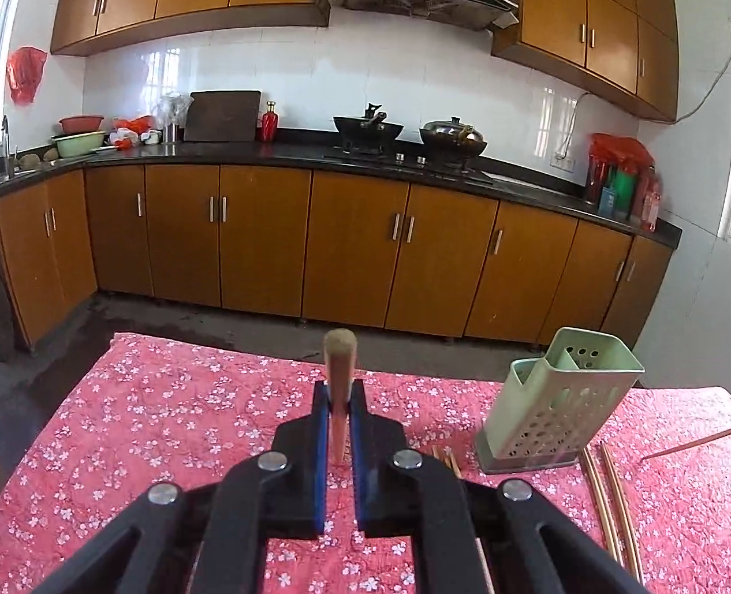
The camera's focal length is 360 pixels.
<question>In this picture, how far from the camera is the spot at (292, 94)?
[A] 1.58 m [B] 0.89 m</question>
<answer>[A] 1.58 m</answer>
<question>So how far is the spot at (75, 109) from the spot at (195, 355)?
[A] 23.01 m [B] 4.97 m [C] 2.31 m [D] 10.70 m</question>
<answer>[C] 2.31 m</answer>
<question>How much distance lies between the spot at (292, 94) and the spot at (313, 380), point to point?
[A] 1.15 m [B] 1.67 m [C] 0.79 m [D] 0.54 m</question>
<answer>[B] 1.67 m</answer>
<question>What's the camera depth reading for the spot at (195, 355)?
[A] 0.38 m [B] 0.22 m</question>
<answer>[A] 0.38 m</answer>
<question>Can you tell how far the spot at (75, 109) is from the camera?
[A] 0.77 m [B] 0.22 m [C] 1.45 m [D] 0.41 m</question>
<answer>[C] 1.45 m</answer>
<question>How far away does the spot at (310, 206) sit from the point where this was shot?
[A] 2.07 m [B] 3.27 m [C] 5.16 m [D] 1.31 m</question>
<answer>[D] 1.31 m</answer>
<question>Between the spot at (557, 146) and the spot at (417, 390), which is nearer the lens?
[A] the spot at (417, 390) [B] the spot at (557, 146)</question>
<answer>[A] the spot at (417, 390)</answer>
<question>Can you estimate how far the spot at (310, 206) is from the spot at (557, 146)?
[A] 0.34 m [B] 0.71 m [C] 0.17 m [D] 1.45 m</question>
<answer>[D] 1.45 m</answer>
